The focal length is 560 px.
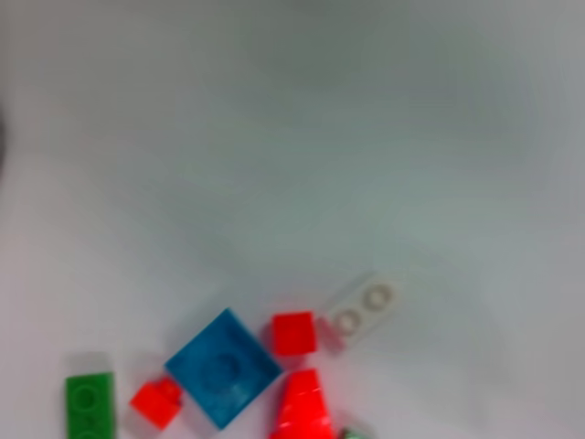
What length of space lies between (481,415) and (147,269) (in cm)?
14.2

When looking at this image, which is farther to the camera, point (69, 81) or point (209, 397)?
point (69, 81)

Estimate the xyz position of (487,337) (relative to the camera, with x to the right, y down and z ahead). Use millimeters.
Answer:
(81, 46, 225)

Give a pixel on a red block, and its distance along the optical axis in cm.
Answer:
(292, 334), 20.9 cm

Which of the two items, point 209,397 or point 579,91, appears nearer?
point 209,397

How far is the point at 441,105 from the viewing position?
9.76 inches

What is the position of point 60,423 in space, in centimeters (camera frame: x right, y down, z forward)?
(-8.2, 7.4, 20.6)

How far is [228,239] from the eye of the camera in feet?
0.743

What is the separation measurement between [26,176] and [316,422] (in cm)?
14.8

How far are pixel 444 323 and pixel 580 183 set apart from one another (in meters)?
0.088

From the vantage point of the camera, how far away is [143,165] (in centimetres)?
23.1

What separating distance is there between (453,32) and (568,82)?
0.057m

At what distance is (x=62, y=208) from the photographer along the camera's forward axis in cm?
22.4

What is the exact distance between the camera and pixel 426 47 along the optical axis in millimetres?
254

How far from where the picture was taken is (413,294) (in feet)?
0.745

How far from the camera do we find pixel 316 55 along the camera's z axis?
0.816ft

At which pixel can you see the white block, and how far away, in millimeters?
(361, 310), 215 millimeters

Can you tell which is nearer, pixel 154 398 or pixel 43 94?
pixel 154 398

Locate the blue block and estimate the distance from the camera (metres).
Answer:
(221, 369), 0.206 metres

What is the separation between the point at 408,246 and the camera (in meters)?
0.232
